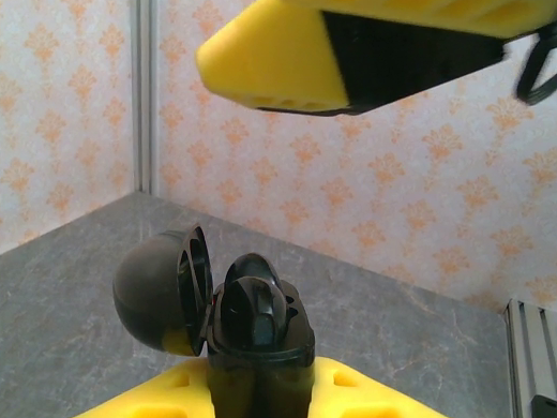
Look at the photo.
Camera distance of the black charging case @ 259,346, in cm? A rough figure will do. Number only.
Answer:
7
Is the spot at pixel 1,210 less than 37cm from the camera? (yes/no)
Answer:
No
Is the spot at pixel 260,25 nearer the camera than the spot at pixel 93,104 is? (yes/no)
Answer:
Yes
please estimate depth for the spot at pixel 226,303
[cm] A rough figure will do. Number only.
Answer:
8
Quick one: depth of the spot at pixel 461,239, in cm? A rough figure will do. Number only.
Answer:
69
How far does the camera sit from the spot at pixel 24,360, in cm? A rough figure will do. Number only.
Answer:
44
What distance separates the spot at pixel 164,392 from the camera, in cm? A rough figure will do. Number only.
Answer:
7
